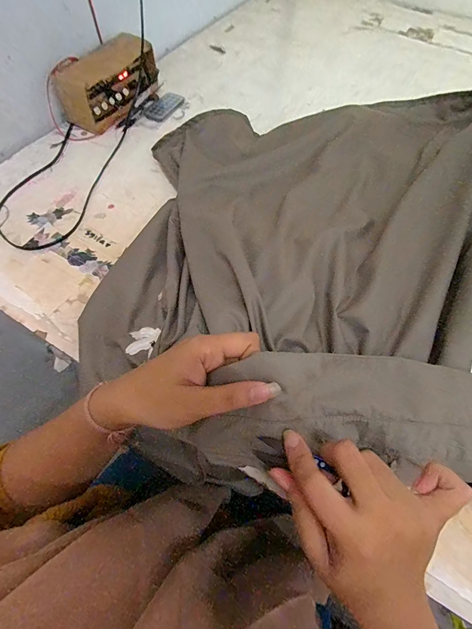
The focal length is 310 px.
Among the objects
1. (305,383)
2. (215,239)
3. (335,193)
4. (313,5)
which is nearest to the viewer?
(305,383)

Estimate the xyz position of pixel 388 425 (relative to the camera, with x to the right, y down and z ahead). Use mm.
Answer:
(125, 91, 254)

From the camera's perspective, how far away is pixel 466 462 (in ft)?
0.867

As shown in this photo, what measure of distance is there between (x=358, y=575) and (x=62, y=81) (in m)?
0.713

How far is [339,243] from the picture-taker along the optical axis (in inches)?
14.43

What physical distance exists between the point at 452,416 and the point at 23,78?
71.8 cm

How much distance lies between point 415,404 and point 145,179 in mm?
481

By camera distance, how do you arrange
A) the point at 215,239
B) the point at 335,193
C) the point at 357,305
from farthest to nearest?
1. the point at 335,193
2. the point at 215,239
3. the point at 357,305

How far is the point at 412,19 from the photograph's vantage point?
78.0 cm

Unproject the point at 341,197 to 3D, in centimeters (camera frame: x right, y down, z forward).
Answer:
(14.4, -15.9, 42.3)

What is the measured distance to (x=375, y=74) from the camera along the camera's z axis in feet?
2.196

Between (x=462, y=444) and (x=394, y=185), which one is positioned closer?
(x=462, y=444)

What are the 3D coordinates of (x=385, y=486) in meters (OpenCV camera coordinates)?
(0.094, 0.109, 0.196)

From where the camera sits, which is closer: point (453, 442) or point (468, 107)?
point (453, 442)

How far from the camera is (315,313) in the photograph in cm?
32.8

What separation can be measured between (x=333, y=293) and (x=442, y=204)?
171 millimetres

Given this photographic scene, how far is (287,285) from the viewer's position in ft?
1.095

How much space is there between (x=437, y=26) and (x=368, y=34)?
7.54 inches

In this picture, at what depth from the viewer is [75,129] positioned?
21.25 inches

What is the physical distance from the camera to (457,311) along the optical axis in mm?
320

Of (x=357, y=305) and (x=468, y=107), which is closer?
(x=357, y=305)

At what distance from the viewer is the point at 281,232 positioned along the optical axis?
14.79 inches

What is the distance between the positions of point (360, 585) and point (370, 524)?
1.51 inches
